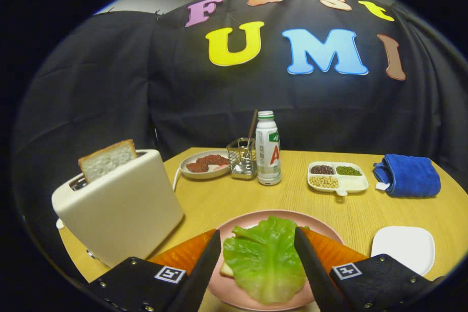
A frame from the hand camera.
What's the bottle's width? Answer in cm. Digits only. 5.7
How far do you reckon the green lettuce leaf at (263, 263) is from the metal holder at (241, 158)? Answer in cm. Digits only. 32.5
Camera-to-bottle range? Answer in cm. Digits only. 37.8
Pick the nearer of the cream toaster and the pink plate. cream toaster
